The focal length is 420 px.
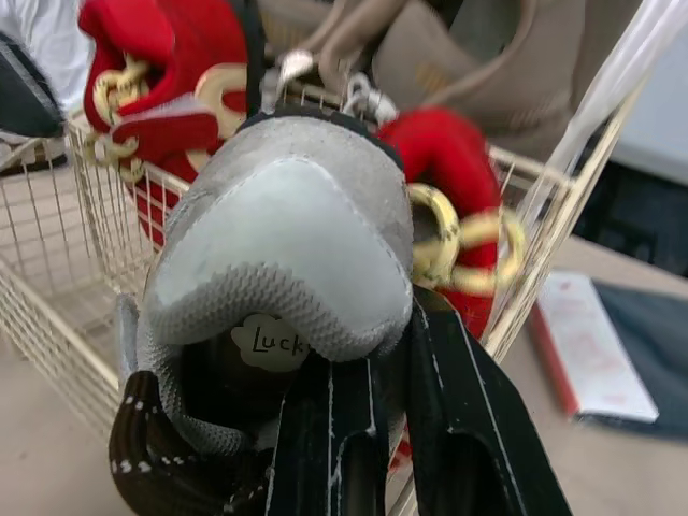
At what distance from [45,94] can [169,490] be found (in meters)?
0.129

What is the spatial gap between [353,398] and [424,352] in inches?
0.57

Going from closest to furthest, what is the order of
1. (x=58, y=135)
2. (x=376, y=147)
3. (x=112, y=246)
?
(x=376, y=147), (x=58, y=135), (x=112, y=246)

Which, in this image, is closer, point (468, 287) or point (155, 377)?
point (155, 377)

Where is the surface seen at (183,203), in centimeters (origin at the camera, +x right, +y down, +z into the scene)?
(-3.0, -1.2, 8.0)

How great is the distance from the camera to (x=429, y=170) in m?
0.115

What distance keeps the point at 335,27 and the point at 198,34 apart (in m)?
0.062

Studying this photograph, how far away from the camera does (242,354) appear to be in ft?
0.251

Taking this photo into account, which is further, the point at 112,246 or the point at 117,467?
the point at 112,246

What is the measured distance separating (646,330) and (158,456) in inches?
16.30

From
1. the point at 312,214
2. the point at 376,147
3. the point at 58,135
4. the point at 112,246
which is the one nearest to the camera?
the point at 312,214

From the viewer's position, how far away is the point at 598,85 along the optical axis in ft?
0.527

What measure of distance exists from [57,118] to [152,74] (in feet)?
0.179

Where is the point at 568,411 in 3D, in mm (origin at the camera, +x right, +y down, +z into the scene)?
(161, 103, 295)

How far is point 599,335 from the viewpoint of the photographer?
1.118ft

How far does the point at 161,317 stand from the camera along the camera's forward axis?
60 mm

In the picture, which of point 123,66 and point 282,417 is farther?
point 123,66

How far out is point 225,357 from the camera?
0.078m

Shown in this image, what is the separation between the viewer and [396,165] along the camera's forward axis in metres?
0.092

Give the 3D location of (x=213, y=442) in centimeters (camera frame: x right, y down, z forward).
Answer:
(-2.3, 3.2, 7.5)

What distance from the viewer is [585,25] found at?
14.4cm

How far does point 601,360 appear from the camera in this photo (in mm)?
320

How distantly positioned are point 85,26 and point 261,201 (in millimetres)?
165
